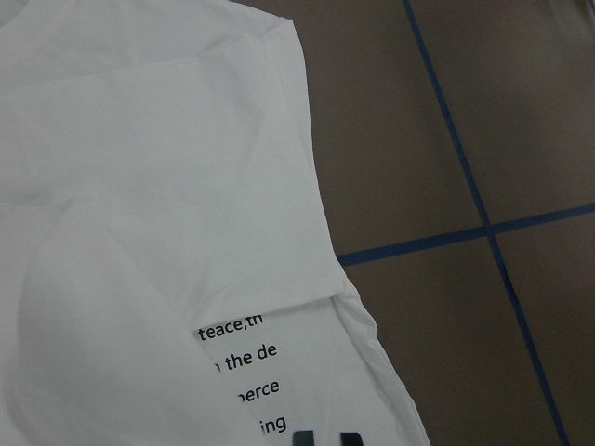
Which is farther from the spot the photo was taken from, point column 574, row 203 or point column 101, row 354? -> point column 574, row 203
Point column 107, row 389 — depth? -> 0.242 m
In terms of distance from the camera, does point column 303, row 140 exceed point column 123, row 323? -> yes
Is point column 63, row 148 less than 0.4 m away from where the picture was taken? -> yes
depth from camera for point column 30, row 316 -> 0.241 m
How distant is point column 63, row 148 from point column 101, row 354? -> 0.135 m
